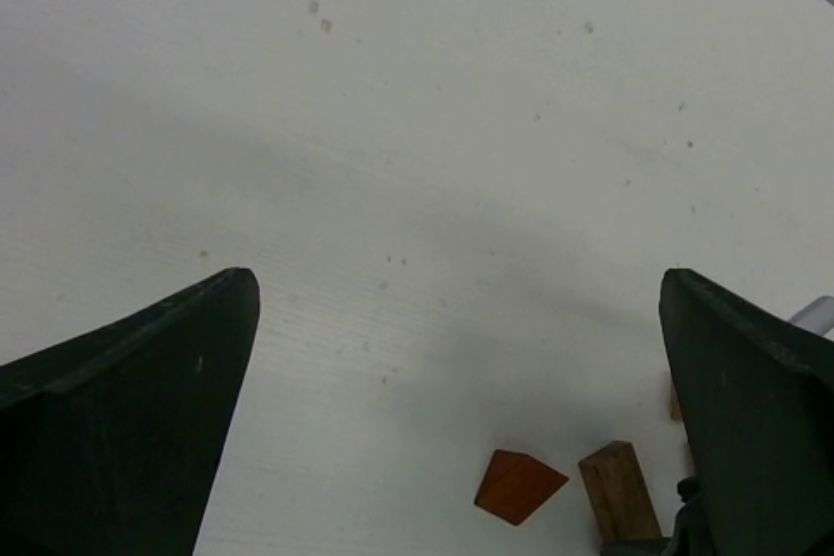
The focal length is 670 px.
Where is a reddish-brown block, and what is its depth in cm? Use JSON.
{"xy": [518, 484], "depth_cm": 33.5}
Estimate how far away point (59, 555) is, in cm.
8.1
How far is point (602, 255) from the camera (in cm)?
41.1
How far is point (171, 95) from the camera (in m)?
0.303
